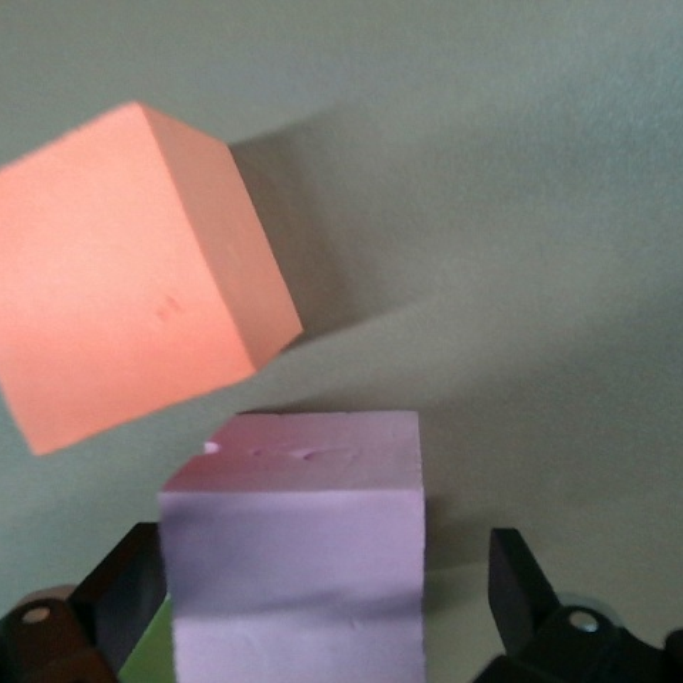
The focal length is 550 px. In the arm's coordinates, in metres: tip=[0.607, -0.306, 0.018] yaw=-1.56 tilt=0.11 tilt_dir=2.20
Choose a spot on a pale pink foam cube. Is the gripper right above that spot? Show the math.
Pale pink foam cube: at (295, 562)
Spot straight below the gripper: (328, 556)
Gap right in the image: about -0.002 m
Gap up in the image: about 0.019 m
Image right, in the arm's axes = (cos(yaw), sin(yaw)) = (cos(-1.56), sin(-1.56)) = (0.011, -1.000)
Image up, in the arm's axes = (-sin(yaw), cos(yaw)) = (1.000, 0.011)
Move = gap right * image right + gap up * image up = -0.002 * (0.011, -1.000) + 0.019 * (1.000, 0.011) = (0.019, 0.002) m
Target = tip + move = (0.607, -0.306) + (0.019, 0.002) = (0.626, -0.304) m
Length of the move = sqrt(0.019^2 + 0.002^2) = 0.019 m
Lined up (within 0.02 m)? 0.019 < 0.02, so yes
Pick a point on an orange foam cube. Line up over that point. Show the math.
Orange foam cube: at (104, 272)
Spot straight below the gripper: (328, 556)
Gap right in the image: about -0.041 m
Gap up in the image: about 0.085 m
Image right, in the arm's axes = (cos(yaw), sin(yaw)) = (cos(-1.56), sin(-1.56)) = (0.011, -1.000)
Image up, in the arm's axes = (-sin(yaw), cos(yaw)) = (1.000, 0.011)
Move = gap right * image right + gap up * image up = -0.041 * (0.011, -1.000) + 0.085 * (1.000, 0.011) = (0.085, 0.042) m
Target = tip + move = (0.607, -0.306) + (0.085, 0.042) = (0.692, -0.264) m
Length of the move = sqrt(0.085^2 + 0.042^2) = 0.095 m
Lined up already (within 0.02 m)? 0.095 >= 0.02, so no
